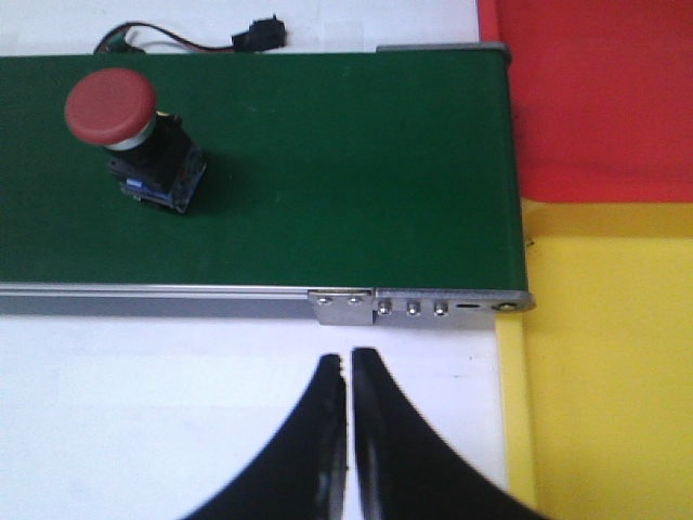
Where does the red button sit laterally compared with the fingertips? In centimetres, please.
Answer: left by 9.9cm
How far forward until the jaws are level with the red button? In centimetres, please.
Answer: 12.9cm
